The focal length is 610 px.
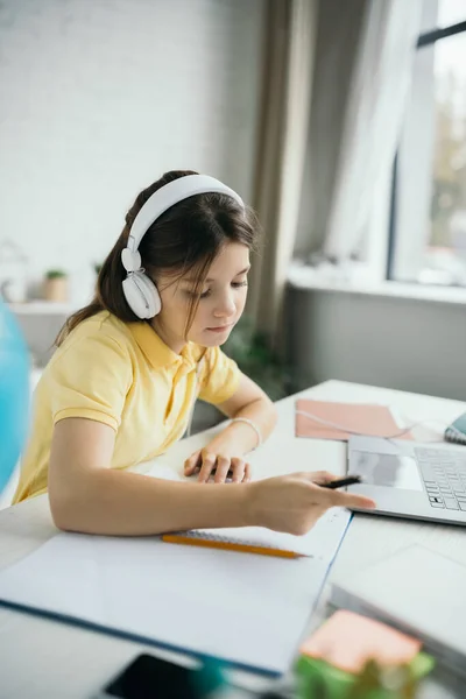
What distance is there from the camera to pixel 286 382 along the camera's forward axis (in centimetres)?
289

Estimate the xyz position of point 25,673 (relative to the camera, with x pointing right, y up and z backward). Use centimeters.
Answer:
(-16, -24, -45)

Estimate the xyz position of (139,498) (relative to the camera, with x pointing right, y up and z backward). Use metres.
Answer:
(-0.11, -0.17, -0.69)

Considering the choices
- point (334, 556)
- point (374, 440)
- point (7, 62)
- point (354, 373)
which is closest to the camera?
point (334, 556)

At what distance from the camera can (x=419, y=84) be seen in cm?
272

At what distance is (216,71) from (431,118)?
3.34ft

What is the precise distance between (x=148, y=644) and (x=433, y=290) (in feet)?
7.48

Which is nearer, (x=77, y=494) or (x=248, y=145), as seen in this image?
(x=77, y=494)

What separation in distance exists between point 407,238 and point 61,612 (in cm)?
262

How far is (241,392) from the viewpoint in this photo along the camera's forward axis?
4.13 ft

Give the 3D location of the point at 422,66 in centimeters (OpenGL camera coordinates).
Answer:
(84, 125, -269)

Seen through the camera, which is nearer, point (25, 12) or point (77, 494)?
point (77, 494)

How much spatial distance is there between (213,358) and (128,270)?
34 centimetres

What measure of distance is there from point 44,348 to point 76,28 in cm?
125

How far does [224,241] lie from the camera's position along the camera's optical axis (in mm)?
921

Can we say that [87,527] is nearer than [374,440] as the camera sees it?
Yes

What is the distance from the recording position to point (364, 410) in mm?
1304

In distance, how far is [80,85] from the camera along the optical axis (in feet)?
7.84

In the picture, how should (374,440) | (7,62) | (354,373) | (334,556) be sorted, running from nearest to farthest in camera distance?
(334,556), (374,440), (7,62), (354,373)

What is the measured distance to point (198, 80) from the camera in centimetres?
282

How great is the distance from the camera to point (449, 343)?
228 centimetres

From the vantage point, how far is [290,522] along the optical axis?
65 centimetres

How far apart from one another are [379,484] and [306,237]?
235cm
